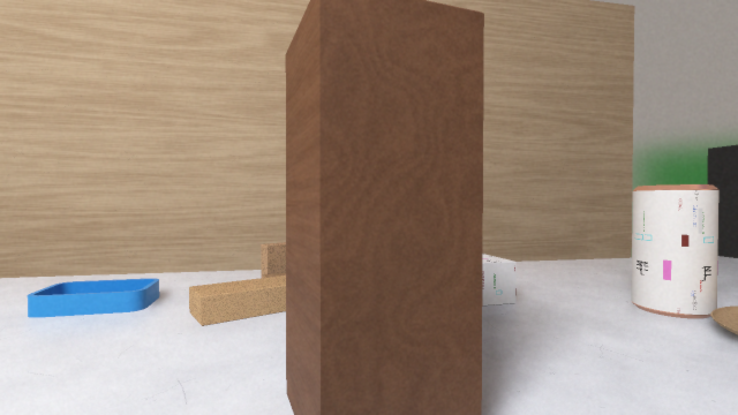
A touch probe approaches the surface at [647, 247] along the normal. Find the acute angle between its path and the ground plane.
about 0 degrees

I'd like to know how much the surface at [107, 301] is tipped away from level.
about 90 degrees

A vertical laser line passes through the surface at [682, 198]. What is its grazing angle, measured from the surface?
about 0 degrees

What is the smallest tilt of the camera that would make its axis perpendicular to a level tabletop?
about 89 degrees

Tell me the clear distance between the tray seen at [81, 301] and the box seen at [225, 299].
about 2.1 inches

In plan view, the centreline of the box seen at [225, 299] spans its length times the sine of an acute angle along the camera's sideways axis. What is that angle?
about 54 degrees

